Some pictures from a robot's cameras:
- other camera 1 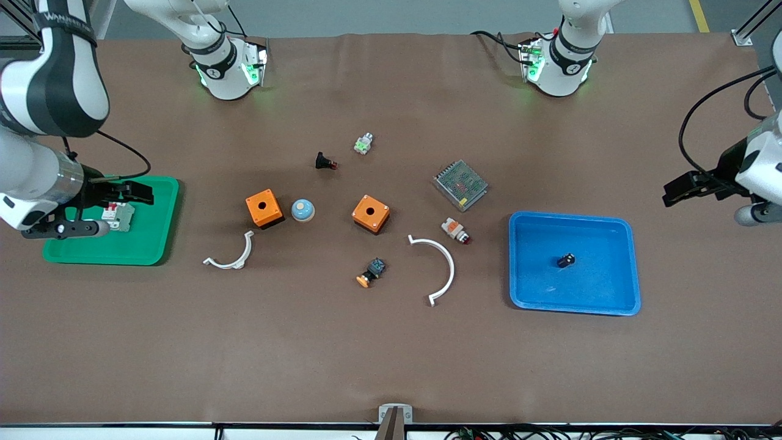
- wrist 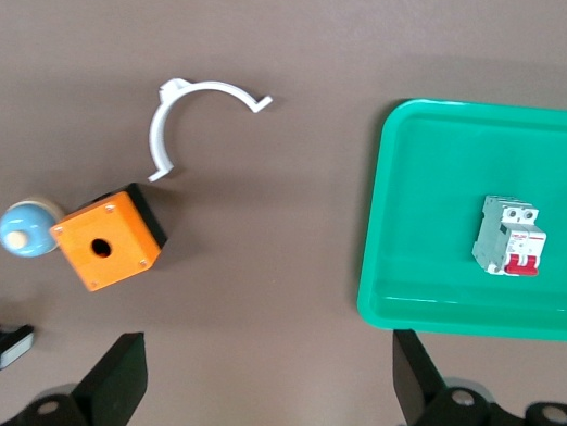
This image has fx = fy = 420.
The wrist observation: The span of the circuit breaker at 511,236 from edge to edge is 7 cm.
